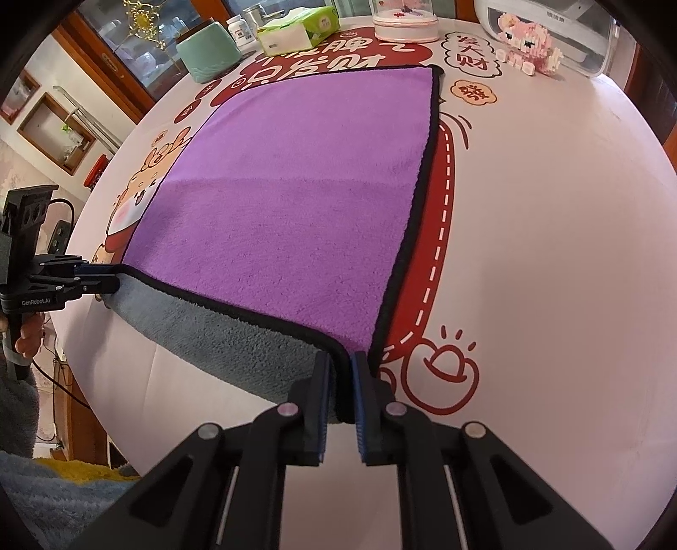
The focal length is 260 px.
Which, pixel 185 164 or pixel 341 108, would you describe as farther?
pixel 185 164

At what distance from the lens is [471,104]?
0.17 m

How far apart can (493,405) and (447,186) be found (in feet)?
0.46

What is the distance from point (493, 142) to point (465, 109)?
0.163 feet

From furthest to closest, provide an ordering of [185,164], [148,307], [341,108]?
[185,164]
[341,108]
[148,307]

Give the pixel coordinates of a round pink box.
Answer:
(403, 23)

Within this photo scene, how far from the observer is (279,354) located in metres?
0.13

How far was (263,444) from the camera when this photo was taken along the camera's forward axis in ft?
0.20

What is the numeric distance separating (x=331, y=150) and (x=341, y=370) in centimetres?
16.2

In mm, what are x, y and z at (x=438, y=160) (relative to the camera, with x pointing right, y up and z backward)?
(72, 96, -163)

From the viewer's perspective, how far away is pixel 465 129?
0.17 m

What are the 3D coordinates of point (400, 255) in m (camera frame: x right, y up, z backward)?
(0.035, 0.021, -0.147)

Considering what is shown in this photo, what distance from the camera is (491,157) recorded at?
154 mm

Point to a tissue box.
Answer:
[295, 30]

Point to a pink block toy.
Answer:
(525, 42)

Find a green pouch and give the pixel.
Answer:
(207, 55)

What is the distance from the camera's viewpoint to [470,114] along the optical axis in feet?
0.56

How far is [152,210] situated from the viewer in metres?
0.23

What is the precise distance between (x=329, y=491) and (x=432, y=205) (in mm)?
187

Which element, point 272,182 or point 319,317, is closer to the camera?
point 319,317

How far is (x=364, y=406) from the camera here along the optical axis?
0.265 feet
